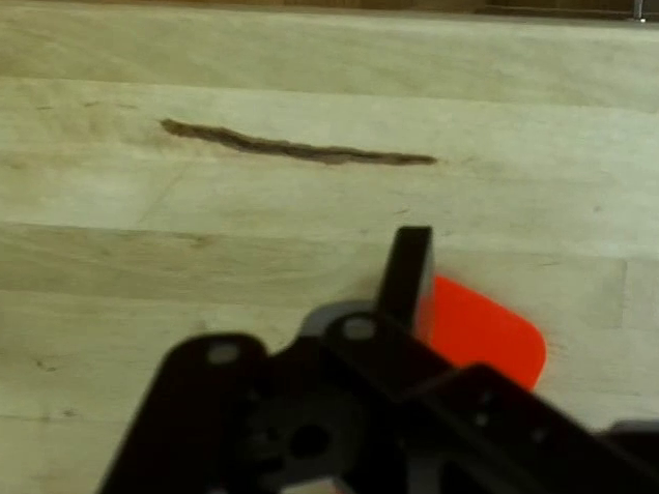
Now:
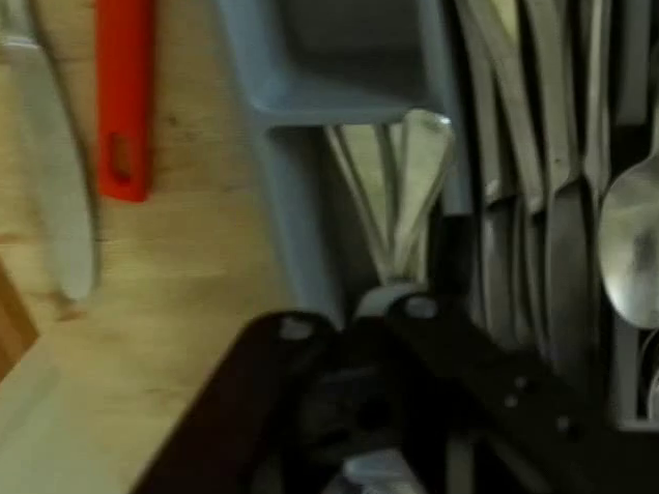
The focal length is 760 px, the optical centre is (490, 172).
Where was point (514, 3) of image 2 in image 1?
out of view
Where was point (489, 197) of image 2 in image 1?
out of view
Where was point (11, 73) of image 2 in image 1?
out of view
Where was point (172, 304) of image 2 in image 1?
out of view
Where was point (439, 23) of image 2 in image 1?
out of view
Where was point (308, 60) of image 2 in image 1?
out of view
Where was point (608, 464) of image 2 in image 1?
on the gripper
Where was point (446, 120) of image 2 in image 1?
out of view
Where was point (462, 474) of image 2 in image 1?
on the gripper
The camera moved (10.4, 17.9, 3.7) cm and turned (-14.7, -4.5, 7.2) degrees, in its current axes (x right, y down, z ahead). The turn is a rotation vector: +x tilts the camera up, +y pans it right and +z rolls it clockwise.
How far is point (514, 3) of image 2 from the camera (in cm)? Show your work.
Same point in image 1: out of view, so can't triangulate
Estimated depth: about 23.3 cm
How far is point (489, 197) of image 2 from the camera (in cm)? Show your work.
Same point in image 1: out of view, so can't triangulate
Estimated depth: about 28.4 cm
